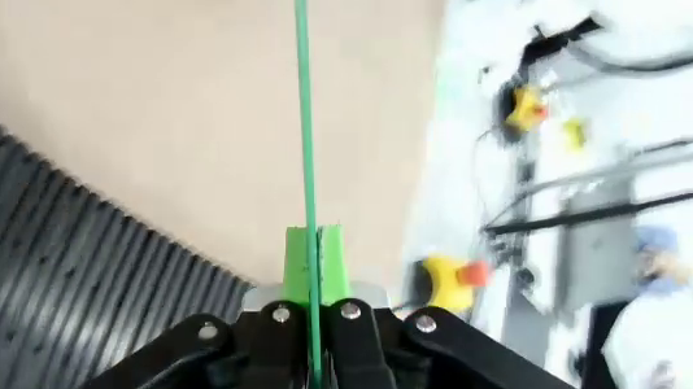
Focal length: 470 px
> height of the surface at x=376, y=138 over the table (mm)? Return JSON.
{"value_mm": 0}
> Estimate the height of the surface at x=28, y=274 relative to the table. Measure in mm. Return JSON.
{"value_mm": 26}
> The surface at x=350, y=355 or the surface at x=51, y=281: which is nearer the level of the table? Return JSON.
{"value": "surface at x=51, y=281"}
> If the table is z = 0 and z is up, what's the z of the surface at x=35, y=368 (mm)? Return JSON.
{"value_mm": 27}
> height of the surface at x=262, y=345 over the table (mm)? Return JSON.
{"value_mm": 183}
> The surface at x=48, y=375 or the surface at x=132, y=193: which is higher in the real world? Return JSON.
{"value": "surface at x=48, y=375"}
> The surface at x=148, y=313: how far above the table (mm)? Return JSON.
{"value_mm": 25}
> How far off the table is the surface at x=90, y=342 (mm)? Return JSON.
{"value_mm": 26}
